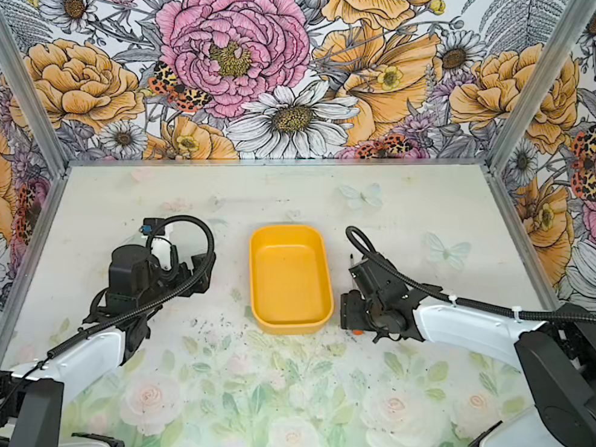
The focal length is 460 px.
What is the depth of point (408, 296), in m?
0.689
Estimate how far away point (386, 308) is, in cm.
70.9
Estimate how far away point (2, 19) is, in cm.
95.3
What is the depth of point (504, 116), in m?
1.178
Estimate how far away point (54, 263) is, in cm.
104.7
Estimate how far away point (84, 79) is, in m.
1.080
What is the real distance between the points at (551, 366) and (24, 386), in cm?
52.9
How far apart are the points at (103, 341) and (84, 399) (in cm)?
33.0
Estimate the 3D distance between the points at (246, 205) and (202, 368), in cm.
41.5
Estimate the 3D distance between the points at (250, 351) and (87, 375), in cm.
40.3
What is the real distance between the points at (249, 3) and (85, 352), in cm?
73.8
